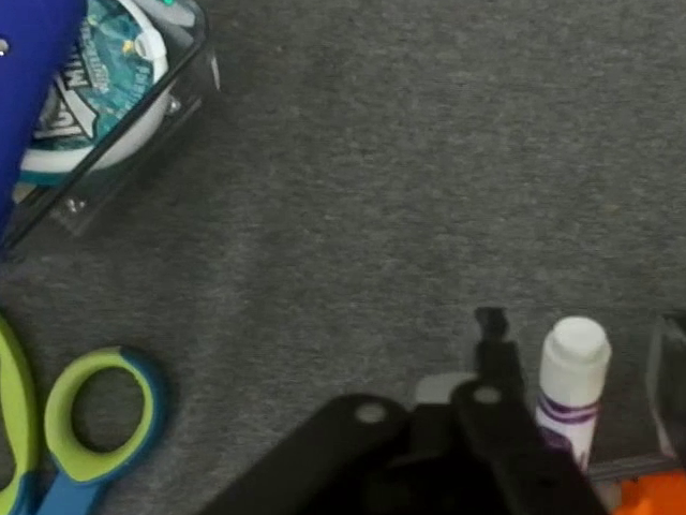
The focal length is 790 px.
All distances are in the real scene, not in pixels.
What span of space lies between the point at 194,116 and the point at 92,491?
0.469ft

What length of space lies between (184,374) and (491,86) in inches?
6.42

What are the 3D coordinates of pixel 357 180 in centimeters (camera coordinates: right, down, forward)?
(0.6, -3.0, 31.0)

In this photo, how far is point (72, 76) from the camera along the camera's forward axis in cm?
26.6

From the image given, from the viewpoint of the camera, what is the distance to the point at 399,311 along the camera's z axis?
0.31m

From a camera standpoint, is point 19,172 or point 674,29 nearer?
point 19,172

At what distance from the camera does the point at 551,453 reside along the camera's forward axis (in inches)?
3.93

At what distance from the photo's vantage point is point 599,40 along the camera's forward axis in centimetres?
31.1

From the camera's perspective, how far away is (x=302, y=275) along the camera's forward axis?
30.8 centimetres

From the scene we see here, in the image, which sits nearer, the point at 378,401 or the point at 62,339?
the point at 378,401

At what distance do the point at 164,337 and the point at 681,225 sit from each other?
0.21 metres

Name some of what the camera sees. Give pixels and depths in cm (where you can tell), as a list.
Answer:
- clear container (182, 91)
- marker (575, 374): 17.3 cm
- gloves (671, 503): 22.9 cm

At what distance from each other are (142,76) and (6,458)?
14.7 centimetres

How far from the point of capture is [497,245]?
307mm

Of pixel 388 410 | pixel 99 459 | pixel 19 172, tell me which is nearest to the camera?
pixel 388 410

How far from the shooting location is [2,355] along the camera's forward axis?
0.977ft

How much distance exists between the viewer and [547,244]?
1.004ft

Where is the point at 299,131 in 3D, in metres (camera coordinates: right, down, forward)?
(-0.016, -0.049, 0.311)
